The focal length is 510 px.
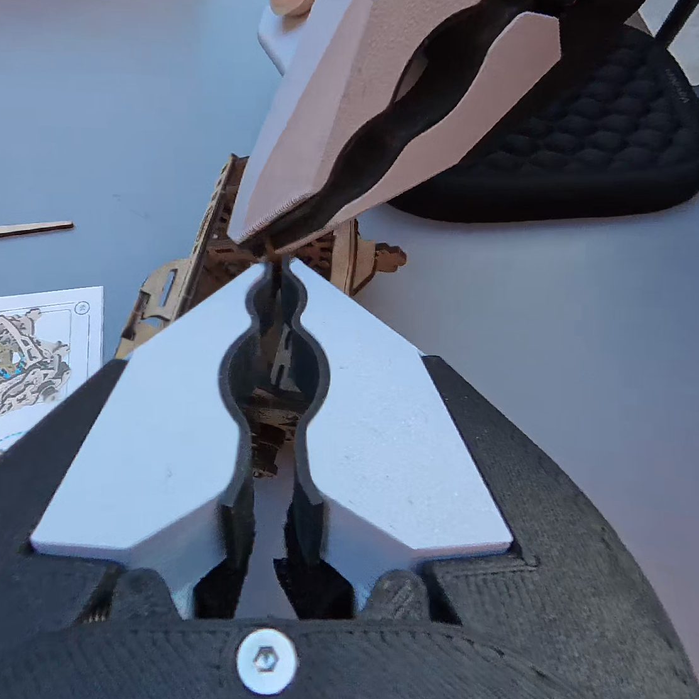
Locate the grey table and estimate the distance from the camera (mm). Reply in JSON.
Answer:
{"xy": [5, 46], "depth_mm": 251}

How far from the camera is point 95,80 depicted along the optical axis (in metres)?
0.25

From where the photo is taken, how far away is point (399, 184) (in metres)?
0.14

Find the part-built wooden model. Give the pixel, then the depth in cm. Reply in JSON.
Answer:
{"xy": [195, 281], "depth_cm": 15.2}

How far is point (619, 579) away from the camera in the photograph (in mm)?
68

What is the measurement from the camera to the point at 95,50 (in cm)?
25.9

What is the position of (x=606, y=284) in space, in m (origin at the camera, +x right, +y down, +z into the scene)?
(0.114, -0.032, 0.250)

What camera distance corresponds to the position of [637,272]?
255 mm

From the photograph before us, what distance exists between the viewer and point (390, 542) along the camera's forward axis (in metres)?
0.07

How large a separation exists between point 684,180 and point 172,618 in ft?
0.95

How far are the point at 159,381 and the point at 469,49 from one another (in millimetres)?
115

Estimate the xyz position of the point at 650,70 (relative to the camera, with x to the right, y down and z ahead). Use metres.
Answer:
(0.156, -0.150, 0.283)

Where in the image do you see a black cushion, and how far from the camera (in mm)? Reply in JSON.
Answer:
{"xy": [593, 131], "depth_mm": 259}

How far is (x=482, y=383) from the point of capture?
222mm

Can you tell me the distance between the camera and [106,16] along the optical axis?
0.27 meters
